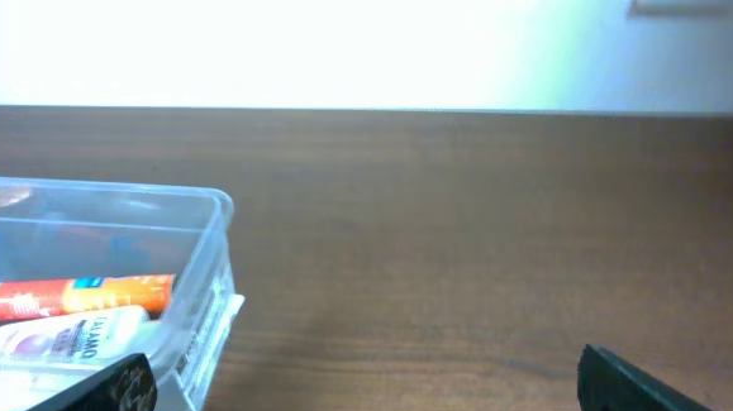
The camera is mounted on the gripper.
In gripper-forward terms, how far away is the container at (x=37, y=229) from the tips? 19.5 cm.
Left/right offset of the container with respect to the end effector? Left 22.8 cm.
